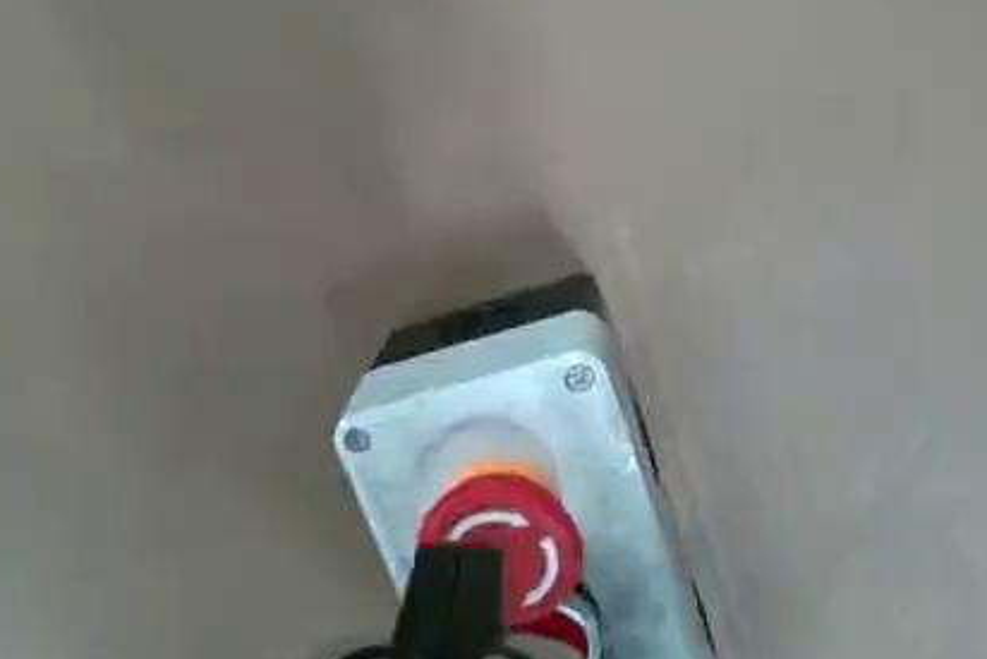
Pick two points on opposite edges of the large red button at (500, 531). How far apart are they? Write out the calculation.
Physical size ≈ 3.7 cm
Edges: (453, 487), (569, 594)
Size in the image = √((569 − 453)² + (594 − 487)²) = 158 px
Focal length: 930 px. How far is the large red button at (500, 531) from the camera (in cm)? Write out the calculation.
Distance from the camera = focal length × physical size / size in the image = 930 × 3.7 / 158 = 21.8 cm
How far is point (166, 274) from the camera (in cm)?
29.0
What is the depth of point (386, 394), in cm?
23.0
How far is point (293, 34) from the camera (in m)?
0.264
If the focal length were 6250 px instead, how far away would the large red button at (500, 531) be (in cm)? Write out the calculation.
Distance from the camera = focal length × physical size / size in the image = 6250 × 3.7 / 158 = 146.4 cm
